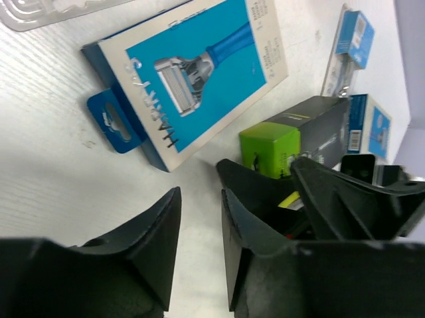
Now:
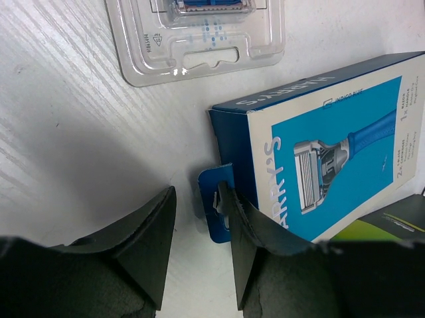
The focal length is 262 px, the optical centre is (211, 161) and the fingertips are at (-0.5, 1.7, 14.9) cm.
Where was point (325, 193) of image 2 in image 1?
[199, 98]
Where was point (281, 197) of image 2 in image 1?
[156, 104]
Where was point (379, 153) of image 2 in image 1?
[245, 60]
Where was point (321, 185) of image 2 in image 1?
[193, 92]
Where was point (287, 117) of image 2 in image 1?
[138, 41]
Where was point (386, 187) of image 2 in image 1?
[262, 87]
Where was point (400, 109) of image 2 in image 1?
[253, 21]
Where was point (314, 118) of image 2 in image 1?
[165, 39]
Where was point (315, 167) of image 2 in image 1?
[181, 78]
